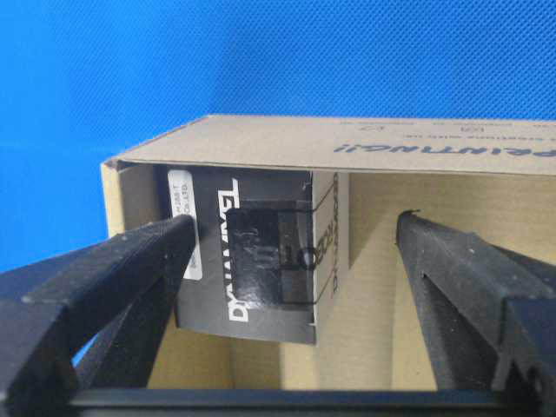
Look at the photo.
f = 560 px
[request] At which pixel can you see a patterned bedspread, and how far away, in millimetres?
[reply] I can't spot any patterned bedspread.
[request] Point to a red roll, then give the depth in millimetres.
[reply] I'd need a view that shows the red roll, and this one doesn't.
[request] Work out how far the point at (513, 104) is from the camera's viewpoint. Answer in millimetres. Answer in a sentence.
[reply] In this image, the depth of the point at (513, 104) is roughly 179 mm.
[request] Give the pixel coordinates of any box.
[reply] (253, 261)
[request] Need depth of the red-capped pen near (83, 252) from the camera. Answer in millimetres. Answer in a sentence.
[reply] There isn't a red-capped pen in this view.
